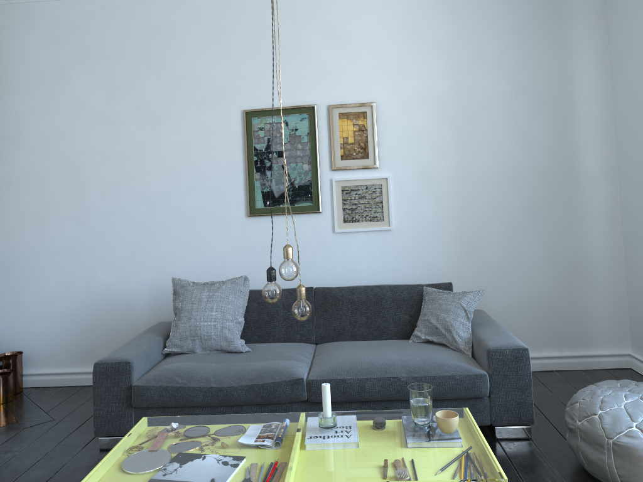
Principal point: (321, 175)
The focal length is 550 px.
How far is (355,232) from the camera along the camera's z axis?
414 cm

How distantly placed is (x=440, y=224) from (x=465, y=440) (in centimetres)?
856

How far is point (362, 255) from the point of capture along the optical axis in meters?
4.13

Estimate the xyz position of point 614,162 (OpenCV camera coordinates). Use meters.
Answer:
(2.15, -0.09, 4.06)

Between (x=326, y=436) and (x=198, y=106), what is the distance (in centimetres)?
900

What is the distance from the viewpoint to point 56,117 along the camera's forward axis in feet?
14.1

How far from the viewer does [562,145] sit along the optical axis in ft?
13.4

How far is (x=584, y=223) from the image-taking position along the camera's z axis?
4050mm

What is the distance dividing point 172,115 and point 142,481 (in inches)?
325

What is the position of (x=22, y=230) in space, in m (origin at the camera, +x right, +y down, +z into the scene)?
(-2.31, 0.43, 4.28)

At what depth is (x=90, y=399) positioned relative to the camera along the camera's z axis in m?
3.87

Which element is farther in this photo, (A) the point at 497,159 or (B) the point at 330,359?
(A) the point at 497,159

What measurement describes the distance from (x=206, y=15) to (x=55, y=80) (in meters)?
1.29

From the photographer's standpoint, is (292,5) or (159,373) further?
(292,5)

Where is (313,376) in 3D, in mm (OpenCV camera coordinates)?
(-46, 1087, 2986)

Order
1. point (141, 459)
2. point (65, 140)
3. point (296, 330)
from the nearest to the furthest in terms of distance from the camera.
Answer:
point (296, 330) → point (65, 140) → point (141, 459)

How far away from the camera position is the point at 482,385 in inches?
114

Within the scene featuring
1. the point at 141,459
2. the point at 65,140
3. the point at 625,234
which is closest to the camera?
the point at 625,234

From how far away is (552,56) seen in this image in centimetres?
412

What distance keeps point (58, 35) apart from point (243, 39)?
1.47 meters

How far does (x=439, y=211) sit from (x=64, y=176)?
2879 millimetres

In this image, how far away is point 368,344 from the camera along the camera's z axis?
350cm
